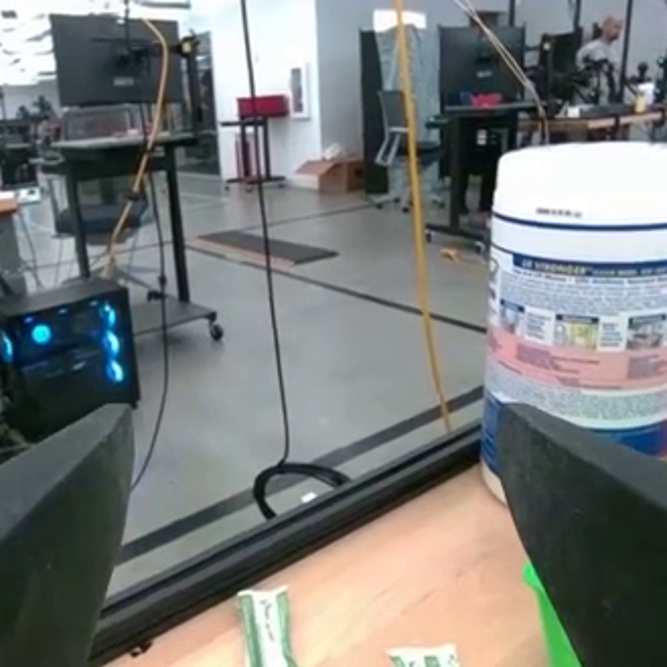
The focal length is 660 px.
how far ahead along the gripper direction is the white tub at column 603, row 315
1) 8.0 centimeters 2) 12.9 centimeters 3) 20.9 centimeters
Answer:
3
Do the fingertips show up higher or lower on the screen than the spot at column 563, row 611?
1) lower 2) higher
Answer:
2
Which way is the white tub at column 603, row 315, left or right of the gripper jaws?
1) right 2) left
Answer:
1
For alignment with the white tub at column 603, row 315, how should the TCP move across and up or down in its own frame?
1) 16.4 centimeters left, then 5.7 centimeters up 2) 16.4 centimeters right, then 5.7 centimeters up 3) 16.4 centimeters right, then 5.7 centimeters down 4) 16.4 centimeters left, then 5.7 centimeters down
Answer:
3
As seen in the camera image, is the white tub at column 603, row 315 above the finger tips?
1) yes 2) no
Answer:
1
